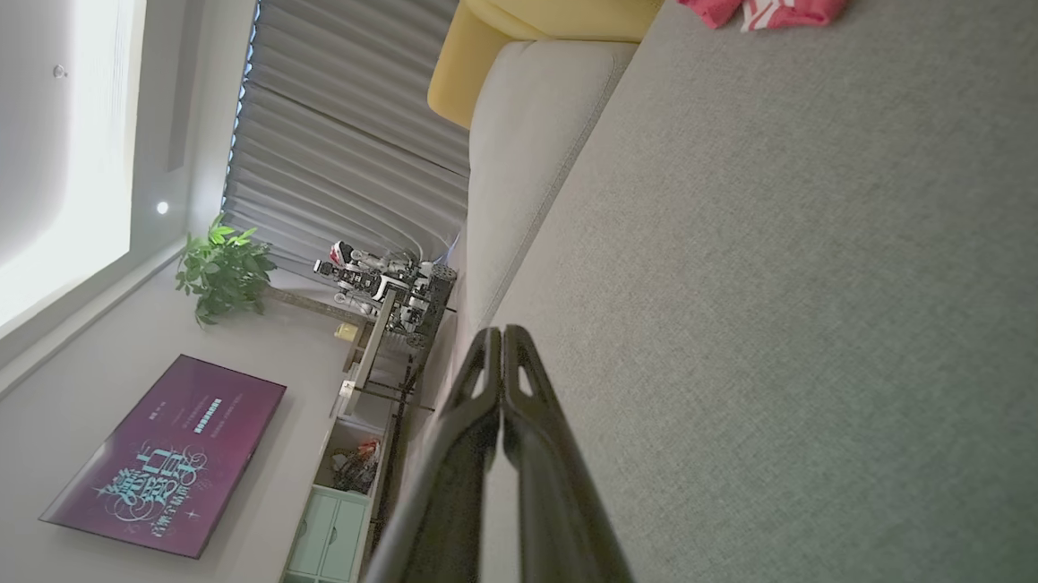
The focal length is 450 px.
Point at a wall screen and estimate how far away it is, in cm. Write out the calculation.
Pixel: (165, 455)
Endpoints: (119, 540), (210, 363)
Size in the image = sqrt((210 - 119)^2 + (540 - 363)^2) = 199 px
Real size: about 108.5 cm
Distance = focal length * real size / size in the image = 450 * 108.5 / 199 = 245.4 cm
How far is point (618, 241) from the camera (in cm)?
30.4
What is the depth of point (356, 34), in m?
3.339
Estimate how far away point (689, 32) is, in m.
0.322
